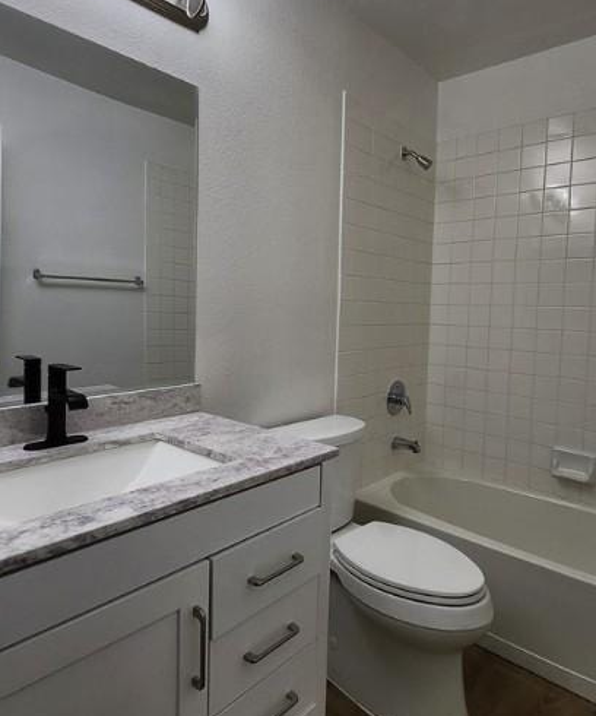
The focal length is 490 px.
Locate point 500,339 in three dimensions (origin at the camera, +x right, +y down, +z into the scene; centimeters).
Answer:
(95, -10, 234)

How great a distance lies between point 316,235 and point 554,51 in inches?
54.5

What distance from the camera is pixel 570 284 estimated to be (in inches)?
84.1

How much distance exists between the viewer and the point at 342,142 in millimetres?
1906

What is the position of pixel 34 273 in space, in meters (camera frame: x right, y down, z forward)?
(-0.62, -0.20, 1.14)

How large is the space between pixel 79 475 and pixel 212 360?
1.79ft

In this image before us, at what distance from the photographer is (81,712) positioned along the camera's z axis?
0.75 meters

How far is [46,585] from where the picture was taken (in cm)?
68

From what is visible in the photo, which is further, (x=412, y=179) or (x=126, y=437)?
(x=412, y=179)

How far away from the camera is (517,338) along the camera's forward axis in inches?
90.2

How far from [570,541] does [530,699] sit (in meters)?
0.69

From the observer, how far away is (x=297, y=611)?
3.63 ft

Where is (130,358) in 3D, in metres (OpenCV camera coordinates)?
(-0.45, 0.00, 1.33)

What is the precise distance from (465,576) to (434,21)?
2.03m

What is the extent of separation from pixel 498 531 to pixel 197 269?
1.83 m

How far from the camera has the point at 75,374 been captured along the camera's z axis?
124cm

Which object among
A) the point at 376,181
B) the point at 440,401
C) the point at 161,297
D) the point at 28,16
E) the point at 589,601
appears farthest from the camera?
the point at 440,401

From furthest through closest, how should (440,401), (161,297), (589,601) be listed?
(440,401) → (589,601) → (161,297)

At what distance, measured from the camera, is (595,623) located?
1.65m

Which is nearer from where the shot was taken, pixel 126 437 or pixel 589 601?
pixel 126 437

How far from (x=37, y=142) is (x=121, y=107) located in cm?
26

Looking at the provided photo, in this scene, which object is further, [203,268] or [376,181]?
[376,181]

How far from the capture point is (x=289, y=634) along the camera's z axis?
1.08 m
